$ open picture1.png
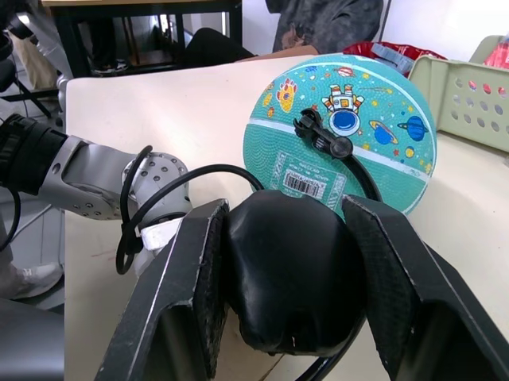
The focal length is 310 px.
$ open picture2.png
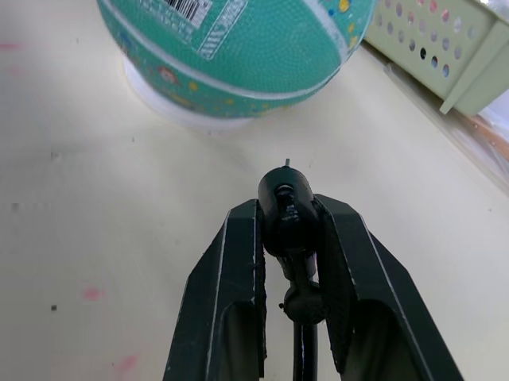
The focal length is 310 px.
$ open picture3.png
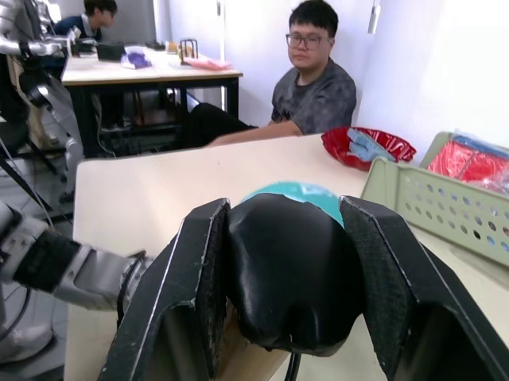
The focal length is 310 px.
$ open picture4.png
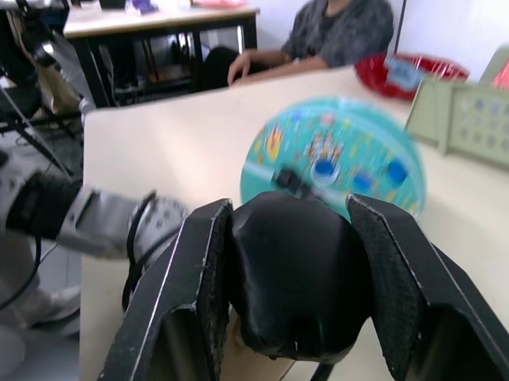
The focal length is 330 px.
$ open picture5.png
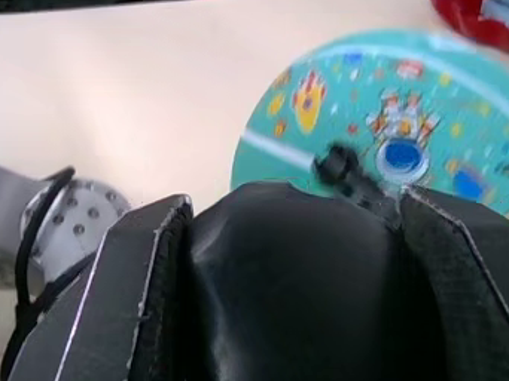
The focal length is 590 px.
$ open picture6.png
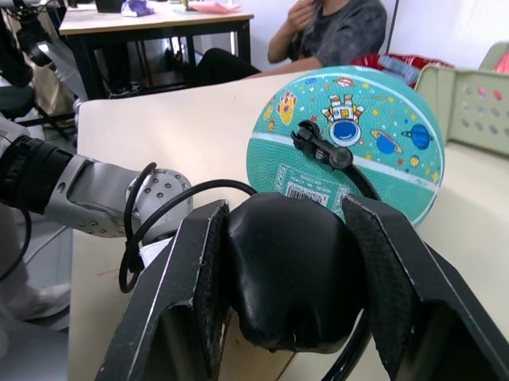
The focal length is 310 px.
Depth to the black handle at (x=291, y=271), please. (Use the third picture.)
The camera is 71 mm from the black handle at (x=291, y=271).
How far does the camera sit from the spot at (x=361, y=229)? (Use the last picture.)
Depth: 82 mm.
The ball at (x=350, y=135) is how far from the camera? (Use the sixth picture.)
About 217 mm.
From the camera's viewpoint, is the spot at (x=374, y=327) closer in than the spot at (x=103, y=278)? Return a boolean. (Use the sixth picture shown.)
True
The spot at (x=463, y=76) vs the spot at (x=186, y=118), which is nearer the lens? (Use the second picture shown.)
The spot at (x=186, y=118), I think.
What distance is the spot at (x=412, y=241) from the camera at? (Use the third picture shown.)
Depth: 66 mm.
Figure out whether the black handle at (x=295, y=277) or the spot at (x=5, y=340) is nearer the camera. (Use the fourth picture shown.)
The black handle at (x=295, y=277) sits closer.
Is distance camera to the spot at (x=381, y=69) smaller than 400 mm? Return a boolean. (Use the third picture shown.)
False
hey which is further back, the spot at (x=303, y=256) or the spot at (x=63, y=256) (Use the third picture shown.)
the spot at (x=63, y=256)
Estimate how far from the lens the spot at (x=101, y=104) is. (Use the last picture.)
That's 614 mm.
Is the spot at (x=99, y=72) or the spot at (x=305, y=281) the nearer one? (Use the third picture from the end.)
The spot at (x=305, y=281).
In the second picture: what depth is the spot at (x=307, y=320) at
Close to 93 mm.
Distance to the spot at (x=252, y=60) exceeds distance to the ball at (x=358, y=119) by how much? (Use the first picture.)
by 532 mm
